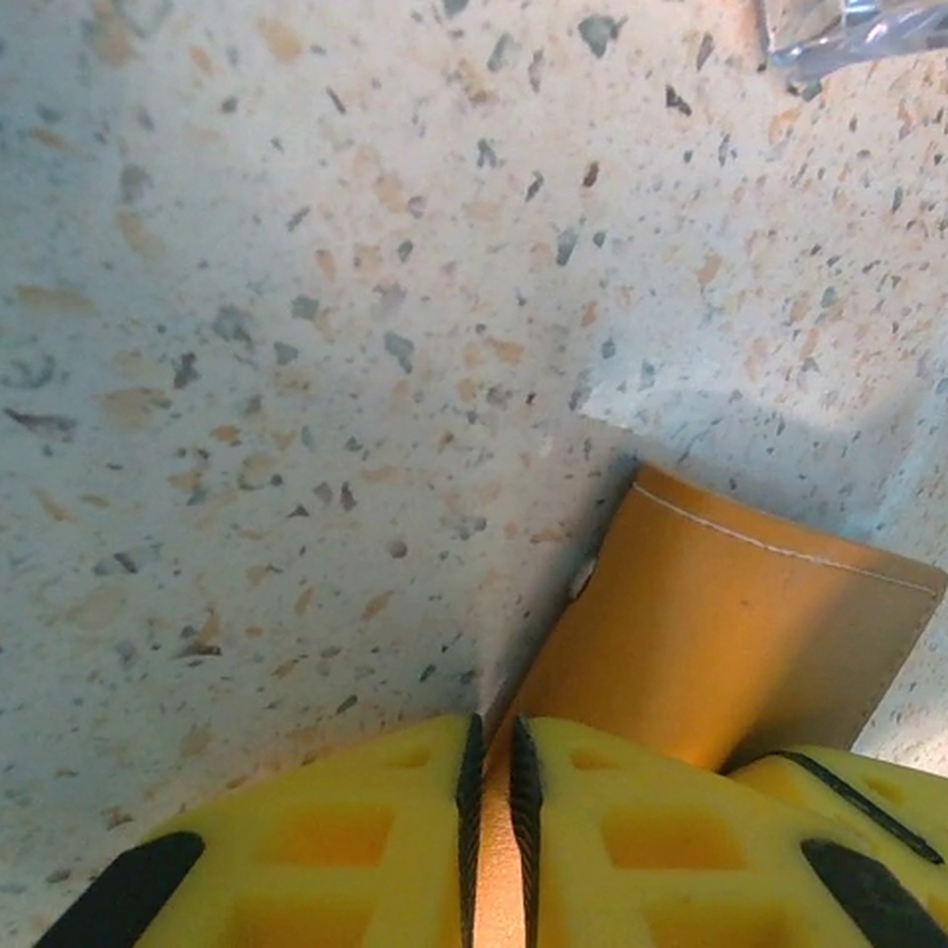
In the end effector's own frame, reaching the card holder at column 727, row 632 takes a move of 29 millimetres to the right, 10 millimetres up and 11 millimetres forward.
